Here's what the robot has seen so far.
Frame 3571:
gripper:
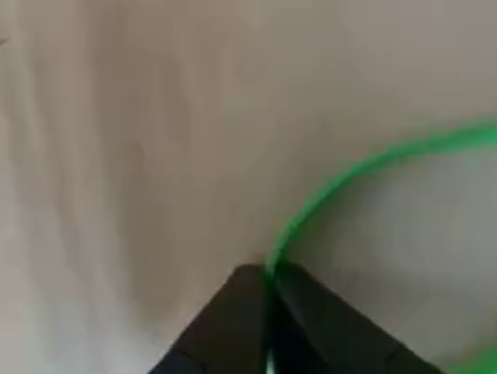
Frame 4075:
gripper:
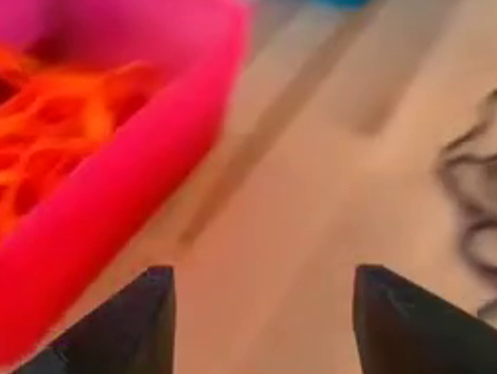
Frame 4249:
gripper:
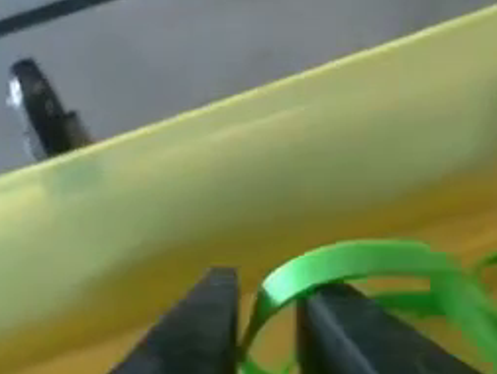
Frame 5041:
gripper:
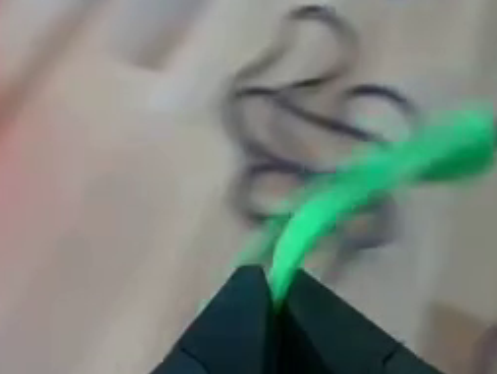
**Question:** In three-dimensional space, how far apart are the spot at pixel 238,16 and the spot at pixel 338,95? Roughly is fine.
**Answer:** Straight line: 0.07 meters.

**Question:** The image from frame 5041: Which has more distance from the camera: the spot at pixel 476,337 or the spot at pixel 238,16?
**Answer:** My answer is the spot at pixel 238,16.

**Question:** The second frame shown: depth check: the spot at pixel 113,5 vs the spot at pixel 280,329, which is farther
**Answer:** The spot at pixel 113,5, by depth.

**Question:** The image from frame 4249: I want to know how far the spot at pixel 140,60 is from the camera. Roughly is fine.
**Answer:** I'd estimate 1.48 meters.

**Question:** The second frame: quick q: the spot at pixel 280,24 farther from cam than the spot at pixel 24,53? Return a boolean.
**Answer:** True

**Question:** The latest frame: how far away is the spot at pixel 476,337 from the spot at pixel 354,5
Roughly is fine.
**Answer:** ~0.19 meters

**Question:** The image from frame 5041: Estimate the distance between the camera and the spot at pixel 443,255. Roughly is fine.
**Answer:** 0.25 meters, roughly.

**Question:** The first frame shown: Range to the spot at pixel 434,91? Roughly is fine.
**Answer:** 0.10 meters, roughly.

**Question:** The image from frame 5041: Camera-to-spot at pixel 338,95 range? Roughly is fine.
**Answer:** Around 0.30 meters.

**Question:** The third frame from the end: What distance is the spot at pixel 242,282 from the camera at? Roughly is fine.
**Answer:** 0.25 meters, roughly.

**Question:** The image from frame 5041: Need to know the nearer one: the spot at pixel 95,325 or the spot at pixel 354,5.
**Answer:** The spot at pixel 95,325 is the nearer one.

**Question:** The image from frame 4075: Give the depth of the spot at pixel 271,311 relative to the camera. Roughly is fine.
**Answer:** The depth is 0.24 meters.

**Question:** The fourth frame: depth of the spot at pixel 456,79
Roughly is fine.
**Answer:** About 0.32 meters.

